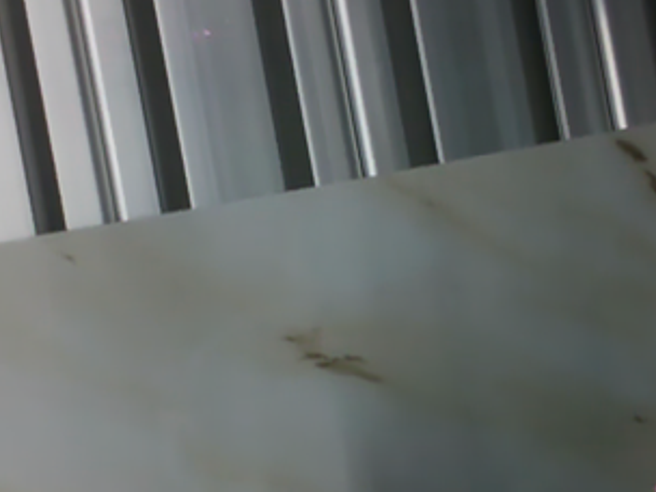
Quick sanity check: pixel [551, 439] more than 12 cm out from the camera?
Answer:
Yes.
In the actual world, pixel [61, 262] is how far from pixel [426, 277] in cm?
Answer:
11.4 cm.
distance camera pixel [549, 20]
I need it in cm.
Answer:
31.1 cm.
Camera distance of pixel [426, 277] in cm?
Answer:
30.5 cm.
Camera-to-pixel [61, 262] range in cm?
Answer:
30.3 cm.
